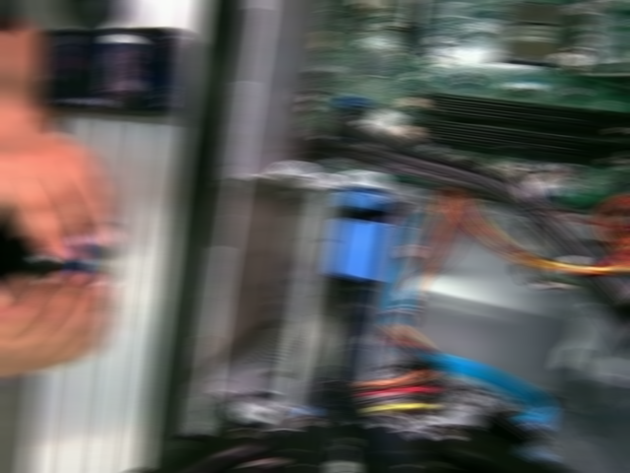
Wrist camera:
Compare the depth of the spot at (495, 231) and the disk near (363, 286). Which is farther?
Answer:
The spot at (495, 231).
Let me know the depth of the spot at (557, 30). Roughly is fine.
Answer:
About 27 centimeters.
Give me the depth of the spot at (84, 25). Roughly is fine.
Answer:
About 38 centimeters.
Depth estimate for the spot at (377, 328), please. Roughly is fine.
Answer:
About 19 centimeters.
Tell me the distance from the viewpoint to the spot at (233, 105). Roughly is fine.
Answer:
About 17 centimeters.
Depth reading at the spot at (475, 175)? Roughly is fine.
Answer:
About 24 centimeters.
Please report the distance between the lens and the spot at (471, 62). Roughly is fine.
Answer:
About 29 centimeters.
